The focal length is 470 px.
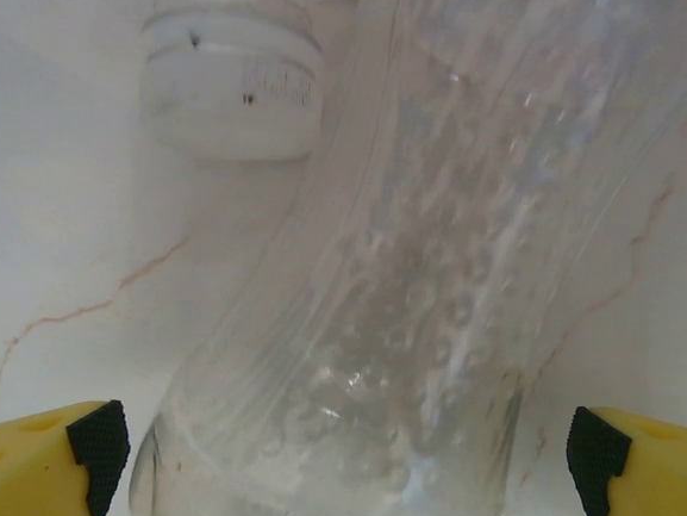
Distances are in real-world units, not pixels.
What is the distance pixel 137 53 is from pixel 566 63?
0.121 metres

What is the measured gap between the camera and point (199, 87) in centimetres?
8.8

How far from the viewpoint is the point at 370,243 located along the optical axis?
0.121m

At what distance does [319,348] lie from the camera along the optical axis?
0.124 m

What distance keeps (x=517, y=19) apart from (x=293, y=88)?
64mm

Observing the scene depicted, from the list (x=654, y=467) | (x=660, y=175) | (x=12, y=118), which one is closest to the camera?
(x=654, y=467)

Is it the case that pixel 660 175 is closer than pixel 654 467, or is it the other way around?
pixel 654 467

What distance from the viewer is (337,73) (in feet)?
0.414

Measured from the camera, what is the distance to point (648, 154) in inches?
4.22

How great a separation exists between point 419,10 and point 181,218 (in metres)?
0.086

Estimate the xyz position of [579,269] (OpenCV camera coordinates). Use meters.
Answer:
(0.055, 0.003, 0.109)

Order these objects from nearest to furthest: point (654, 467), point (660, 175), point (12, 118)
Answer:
1. point (654, 467)
2. point (660, 175)
3. point (12, 118)

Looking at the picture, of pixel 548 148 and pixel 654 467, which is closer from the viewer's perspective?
pixel 654 467

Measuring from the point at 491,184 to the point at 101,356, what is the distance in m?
0.121

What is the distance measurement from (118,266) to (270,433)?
67mm

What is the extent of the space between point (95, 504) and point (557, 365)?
0.331ft

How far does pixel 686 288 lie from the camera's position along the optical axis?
104 mm

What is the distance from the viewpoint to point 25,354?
145 mm

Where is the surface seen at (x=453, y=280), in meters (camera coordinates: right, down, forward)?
(0.027, 0.006, 0.116)

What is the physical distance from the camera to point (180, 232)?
135 mm

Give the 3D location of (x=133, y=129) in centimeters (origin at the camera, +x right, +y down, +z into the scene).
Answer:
(-6.3, -3.9, 14.0)

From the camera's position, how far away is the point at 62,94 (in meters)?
0.148
